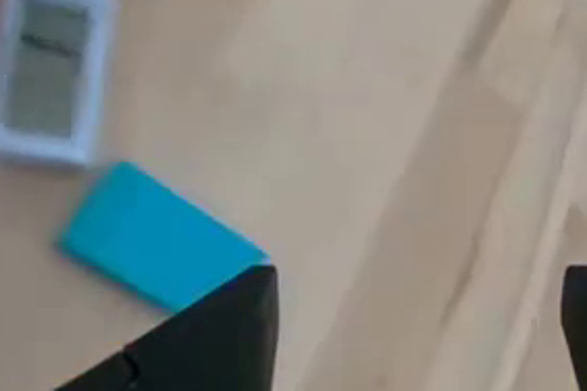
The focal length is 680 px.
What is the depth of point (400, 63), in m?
0.312
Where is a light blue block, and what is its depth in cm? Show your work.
Location: (157, 238)
Edges: (137, 292), (191, 204)
Apparent size = sqrt((191 - 137)^2 + (292 - 204)^2) = 103 px
Actual size ≈ 3.4 cm
Distance = focal length * actual size / apparent size = 680 * 3.4 / 103 = 22.4 cm
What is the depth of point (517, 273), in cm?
32.0
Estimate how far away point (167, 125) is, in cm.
24.9
